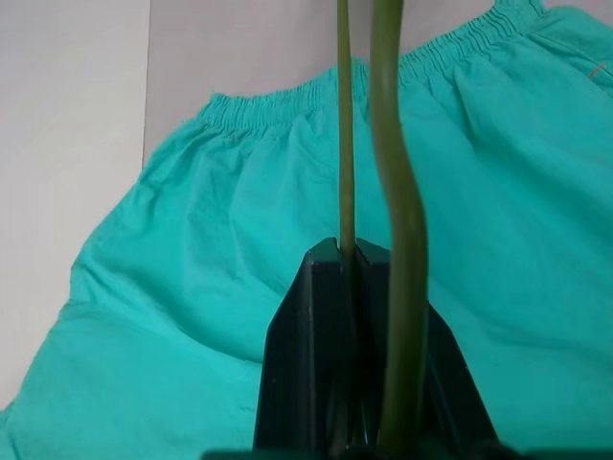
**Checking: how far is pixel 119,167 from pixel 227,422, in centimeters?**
Approx. 23.4 cm

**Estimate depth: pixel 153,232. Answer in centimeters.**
Approx. 27.6 cm

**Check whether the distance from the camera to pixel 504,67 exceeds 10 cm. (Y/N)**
Y

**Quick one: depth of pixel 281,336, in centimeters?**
Approx. 6.7 cm

